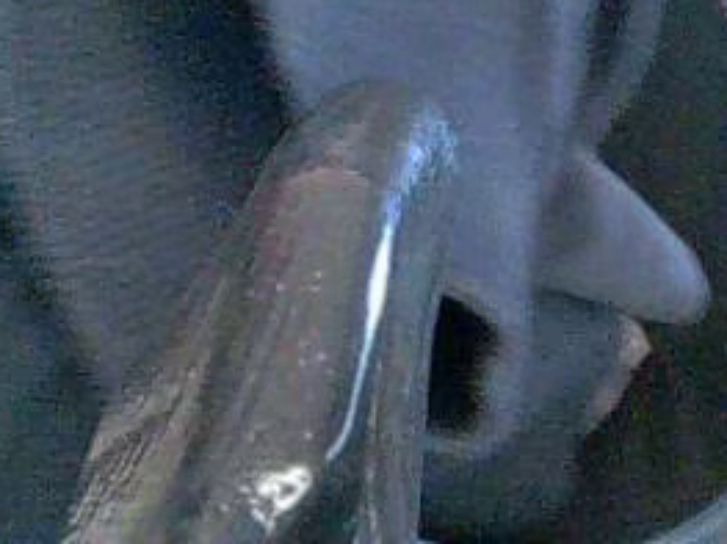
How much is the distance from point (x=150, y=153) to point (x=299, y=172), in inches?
Best guess: 2in.

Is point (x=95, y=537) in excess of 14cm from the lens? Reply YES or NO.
NO

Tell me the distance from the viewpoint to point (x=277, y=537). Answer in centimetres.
6cm from the camera.

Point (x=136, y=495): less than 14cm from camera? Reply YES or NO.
YES

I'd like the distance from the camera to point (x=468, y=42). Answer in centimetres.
15cm or so.

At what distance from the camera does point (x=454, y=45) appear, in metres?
Roughly 0.14m.

